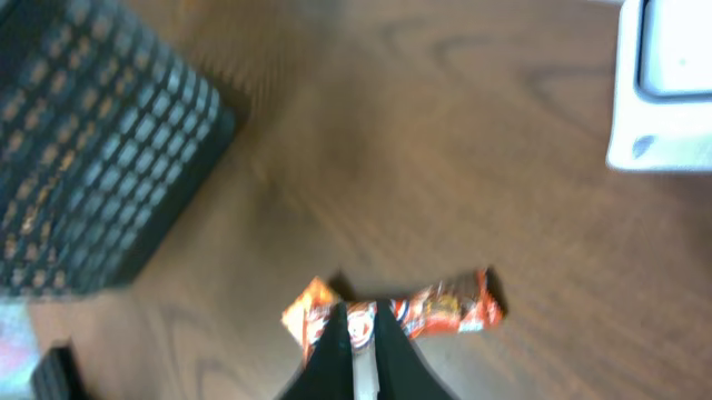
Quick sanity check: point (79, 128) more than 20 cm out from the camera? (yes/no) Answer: yes
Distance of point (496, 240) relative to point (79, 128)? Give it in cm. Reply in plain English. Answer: From point (79, 128) to point (496, 240) it is 42.7 cm.
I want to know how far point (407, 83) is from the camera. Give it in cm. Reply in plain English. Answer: Looking through the camera, point (407, 83) is about 42.0 cm away.
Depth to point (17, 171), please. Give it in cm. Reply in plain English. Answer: From the viewpoint of this photo, point (17, 171) is 34.7 cm away.
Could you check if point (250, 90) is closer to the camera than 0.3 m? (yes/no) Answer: no
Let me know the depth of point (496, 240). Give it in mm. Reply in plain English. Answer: Point (496, 240) appears at a camera distance of 320 mm.
